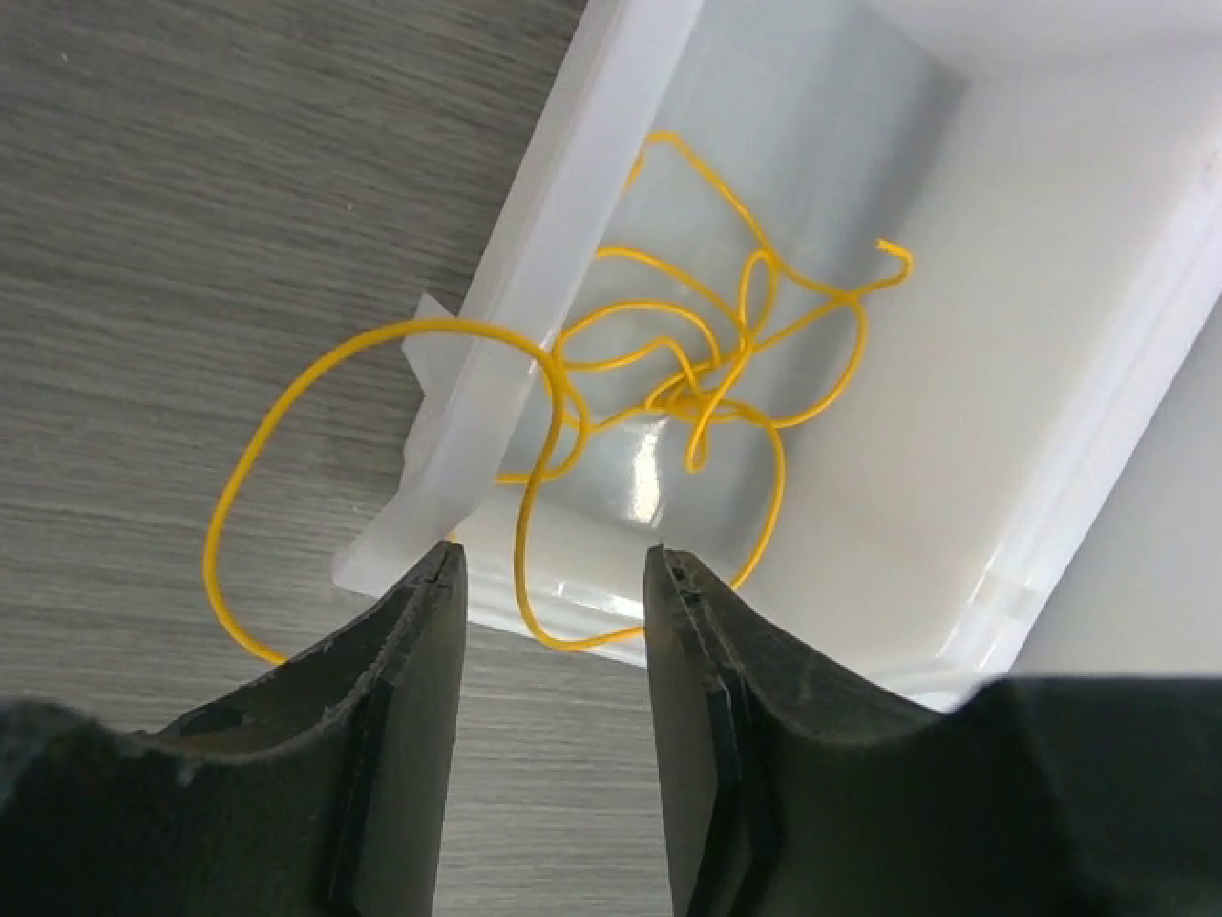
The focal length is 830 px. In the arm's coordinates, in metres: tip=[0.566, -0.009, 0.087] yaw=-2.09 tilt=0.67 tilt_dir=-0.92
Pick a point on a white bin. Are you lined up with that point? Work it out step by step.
White bin: at (1018, 134)
Going straight down, the gripper lands at: (494, 470)
Gap right in the picture ~ 0.118 m
Gap up in the picture ~ 0.080 m
Picture right, in the arm's axes = (cos(yaw), sin(yaw)) = (cos(-2.09), sin(-2.09)) = (-0.496, -0.868)
Picture up, in the arm's axes = (-sin(yaw), cos(yaw)) = (0.868, -0.496)
Move = gap right * picture right + gap up * picture up = 0.118 * (-0.496, -0.868) + 0.080 * (0.868, -0.496) = (0.011, -0.142) m
Target = tip + move = (0.566, -0.009) + (0.011, -0.142) = (0.577, -0.151) m
Distance to move = sqrt(0.011**2 + (-0.142)**2) = 0.142 m
Lined up (within 0.02 m)? 0.142 >= 0.02, so no
